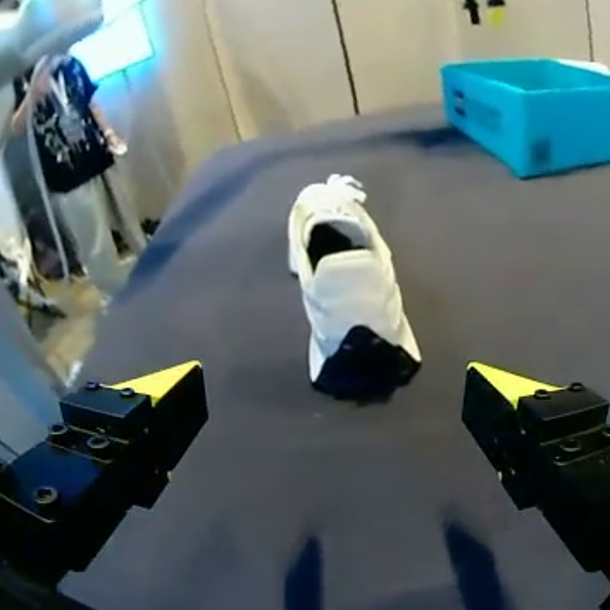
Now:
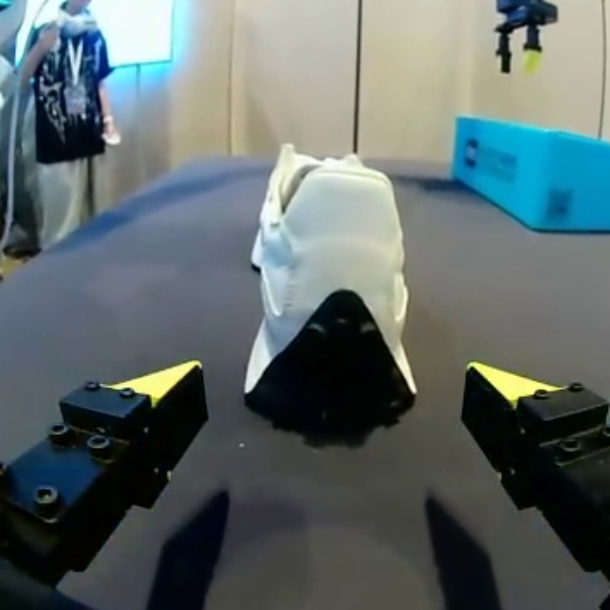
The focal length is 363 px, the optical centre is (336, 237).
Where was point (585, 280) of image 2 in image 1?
[565, 229]
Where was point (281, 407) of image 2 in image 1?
[336, 387]
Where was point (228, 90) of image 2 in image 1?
[217, 68]
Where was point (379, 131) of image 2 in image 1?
[374, 72]
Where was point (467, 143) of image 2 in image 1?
[454, 93]
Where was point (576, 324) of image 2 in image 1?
[550, 280]
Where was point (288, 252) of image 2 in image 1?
[320, 305]
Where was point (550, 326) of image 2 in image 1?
[527, 286]
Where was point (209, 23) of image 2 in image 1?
[180, 10]
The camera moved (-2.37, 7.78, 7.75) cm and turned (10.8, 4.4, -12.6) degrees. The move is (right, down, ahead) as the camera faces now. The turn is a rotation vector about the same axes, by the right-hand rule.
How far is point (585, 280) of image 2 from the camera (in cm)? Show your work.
Match in image 1: (565, 229)
Lens distortion: too large to triangulate
Depth by eye ≈ 32.1 cm
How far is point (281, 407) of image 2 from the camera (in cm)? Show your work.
Match in image 1: (336, 387)
Lens distortion: too large to triangulate
Depth by eye ≈ 16.4 cm
